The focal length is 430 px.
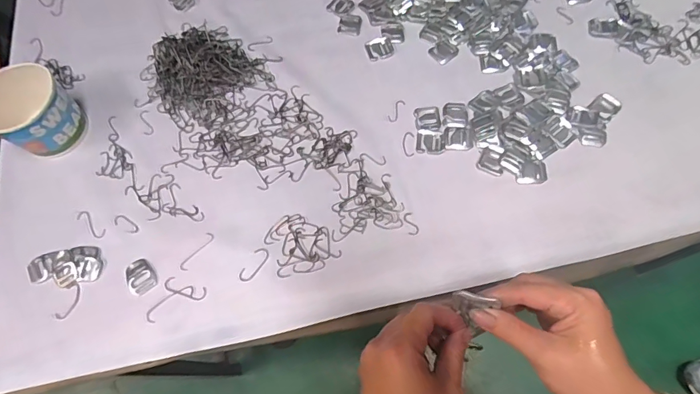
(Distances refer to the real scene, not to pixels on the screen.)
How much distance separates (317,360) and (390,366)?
956mm

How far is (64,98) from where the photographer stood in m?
0.512

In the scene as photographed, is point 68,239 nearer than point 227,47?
Yes

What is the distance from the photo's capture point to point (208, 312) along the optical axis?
17.82 inches

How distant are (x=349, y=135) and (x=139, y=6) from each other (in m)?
0.376

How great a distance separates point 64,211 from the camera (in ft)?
1.687

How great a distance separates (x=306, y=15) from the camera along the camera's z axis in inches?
23.75

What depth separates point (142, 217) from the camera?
0.503m

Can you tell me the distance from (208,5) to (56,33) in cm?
22.0

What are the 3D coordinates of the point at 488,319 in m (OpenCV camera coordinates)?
(0.102, 0.090, 0.310)

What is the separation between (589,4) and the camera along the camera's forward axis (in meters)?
0.577

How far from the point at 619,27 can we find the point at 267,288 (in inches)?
21.80

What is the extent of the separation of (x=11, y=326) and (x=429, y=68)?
567 mm

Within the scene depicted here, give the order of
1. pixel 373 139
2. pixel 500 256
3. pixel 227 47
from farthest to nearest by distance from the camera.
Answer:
pixel 227 47
pixel 373 139
pixel 500 256

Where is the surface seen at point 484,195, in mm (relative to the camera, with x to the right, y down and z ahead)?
(155, -2, 489)

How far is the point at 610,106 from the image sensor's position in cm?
51.1

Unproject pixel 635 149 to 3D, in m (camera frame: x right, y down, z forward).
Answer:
(0.336, -0.056, 0.494)

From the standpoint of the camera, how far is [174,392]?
3.745ft

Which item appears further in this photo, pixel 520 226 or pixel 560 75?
pixel 560 75

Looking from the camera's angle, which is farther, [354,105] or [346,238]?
[354,105]

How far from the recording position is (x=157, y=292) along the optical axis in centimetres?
46.5

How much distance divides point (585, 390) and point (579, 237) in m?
0.229

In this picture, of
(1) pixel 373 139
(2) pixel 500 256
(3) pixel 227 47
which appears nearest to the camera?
(2) pixel 500 256
